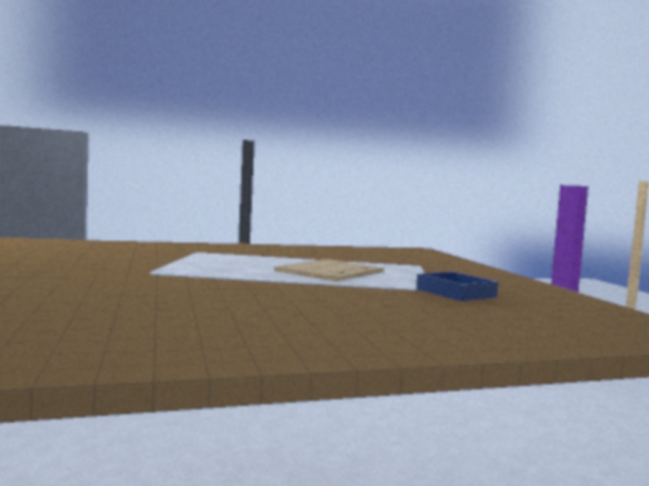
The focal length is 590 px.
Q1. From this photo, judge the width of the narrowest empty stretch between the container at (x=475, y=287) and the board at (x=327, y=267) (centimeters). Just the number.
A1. 13

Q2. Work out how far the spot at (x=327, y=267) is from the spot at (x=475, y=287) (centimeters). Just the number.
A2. 32

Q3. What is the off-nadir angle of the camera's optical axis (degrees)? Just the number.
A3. 84

